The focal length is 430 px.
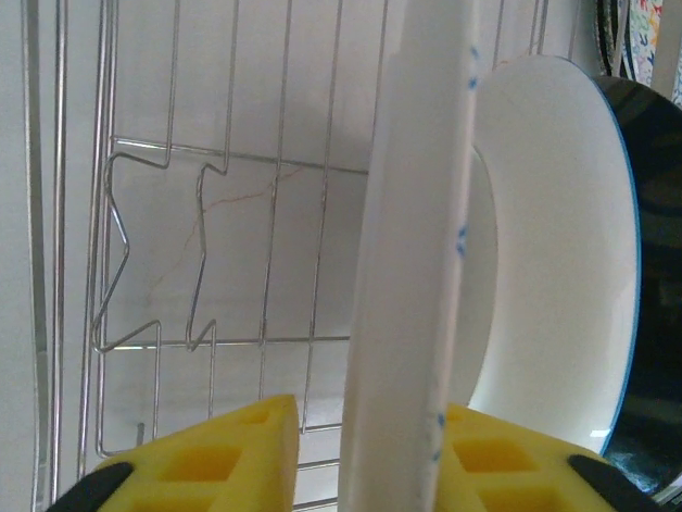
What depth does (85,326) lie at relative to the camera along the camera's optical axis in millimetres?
239

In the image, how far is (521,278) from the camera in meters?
0.131

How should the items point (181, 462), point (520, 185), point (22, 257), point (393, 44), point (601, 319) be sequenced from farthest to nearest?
1. point (393, 44)
2. point (22, 257)
3. point (520, 185)
4. point (601, 319)
5. point (181, 462)

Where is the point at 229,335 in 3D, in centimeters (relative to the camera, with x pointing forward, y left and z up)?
(26.8, 7.0, -5.0)

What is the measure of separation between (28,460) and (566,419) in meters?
0.276

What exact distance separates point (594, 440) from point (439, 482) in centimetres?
8.1

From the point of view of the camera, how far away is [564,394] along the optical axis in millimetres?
118

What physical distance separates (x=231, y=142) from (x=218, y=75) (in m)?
0.038

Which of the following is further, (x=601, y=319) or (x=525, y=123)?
(x=525, y=123)

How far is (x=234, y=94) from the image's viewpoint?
0.808 feet

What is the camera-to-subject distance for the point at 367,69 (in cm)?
26.8

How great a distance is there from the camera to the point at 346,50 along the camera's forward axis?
261mm

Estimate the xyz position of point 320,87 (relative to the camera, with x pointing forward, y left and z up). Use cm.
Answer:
(26.0, 1.2, 10.3)

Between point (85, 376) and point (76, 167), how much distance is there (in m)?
0.117

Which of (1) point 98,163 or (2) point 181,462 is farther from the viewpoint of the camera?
(1) point 98,163

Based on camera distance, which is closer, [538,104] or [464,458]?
[464,458]

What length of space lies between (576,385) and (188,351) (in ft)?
0.705

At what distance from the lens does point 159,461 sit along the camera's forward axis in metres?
0.065

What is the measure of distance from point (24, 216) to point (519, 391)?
0.247 meters

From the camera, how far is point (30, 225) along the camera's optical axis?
0.735ft

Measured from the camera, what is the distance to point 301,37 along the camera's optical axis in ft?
0.820

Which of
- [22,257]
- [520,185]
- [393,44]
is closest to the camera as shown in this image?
[520,185]

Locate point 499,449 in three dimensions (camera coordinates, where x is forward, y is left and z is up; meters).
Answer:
(0.070, -0.026, -0.032)
